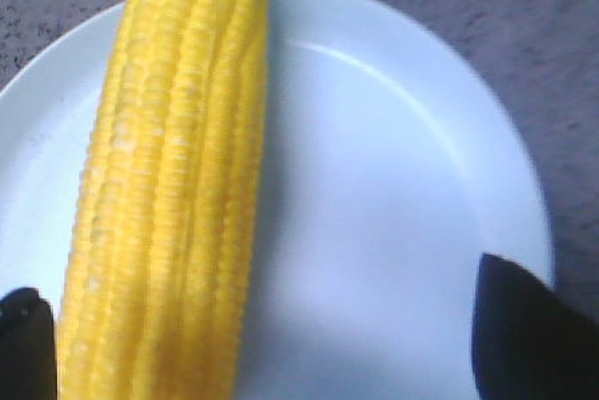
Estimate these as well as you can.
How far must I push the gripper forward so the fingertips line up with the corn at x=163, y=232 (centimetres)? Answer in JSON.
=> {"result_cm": 4.5}
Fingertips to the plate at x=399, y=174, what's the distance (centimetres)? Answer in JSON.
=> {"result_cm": 10.6}
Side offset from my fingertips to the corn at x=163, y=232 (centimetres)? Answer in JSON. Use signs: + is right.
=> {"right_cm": -2.6}
